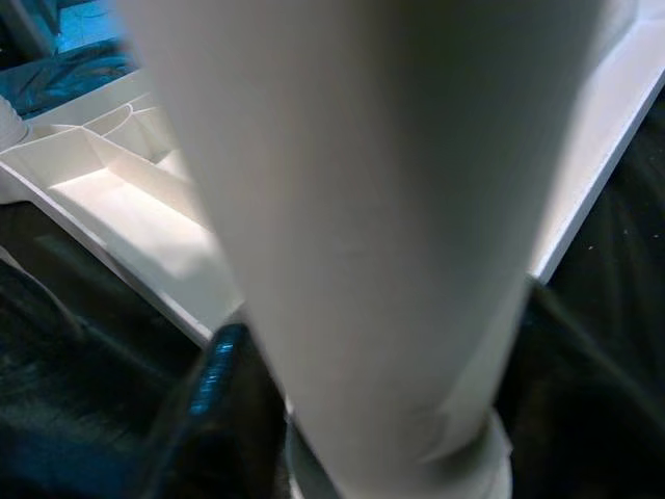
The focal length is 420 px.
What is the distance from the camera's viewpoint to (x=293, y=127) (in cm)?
5.2

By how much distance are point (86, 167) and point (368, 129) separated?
0.270 m

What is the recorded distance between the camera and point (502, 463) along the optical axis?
64 mm

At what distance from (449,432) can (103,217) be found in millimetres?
235

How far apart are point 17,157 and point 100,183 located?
5.1cm

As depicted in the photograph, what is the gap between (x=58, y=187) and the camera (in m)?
0.260

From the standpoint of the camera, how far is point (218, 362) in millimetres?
63

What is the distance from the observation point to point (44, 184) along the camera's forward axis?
25.9cm

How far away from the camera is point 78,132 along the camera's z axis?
26.1 centimetres

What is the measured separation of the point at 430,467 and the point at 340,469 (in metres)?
0.014

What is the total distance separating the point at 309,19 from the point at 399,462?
0.192 ft

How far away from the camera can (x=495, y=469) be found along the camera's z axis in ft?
0.208

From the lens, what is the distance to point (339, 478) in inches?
2.60

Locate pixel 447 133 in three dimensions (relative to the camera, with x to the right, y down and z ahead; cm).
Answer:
(1.4, -1.4, 5.3)

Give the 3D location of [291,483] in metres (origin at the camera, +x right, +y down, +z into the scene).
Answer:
(-0.007, 0.039, 0.068)

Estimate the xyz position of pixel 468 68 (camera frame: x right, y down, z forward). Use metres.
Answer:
(0.017, -0.022, 0.053)

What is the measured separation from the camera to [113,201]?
0.247 meters
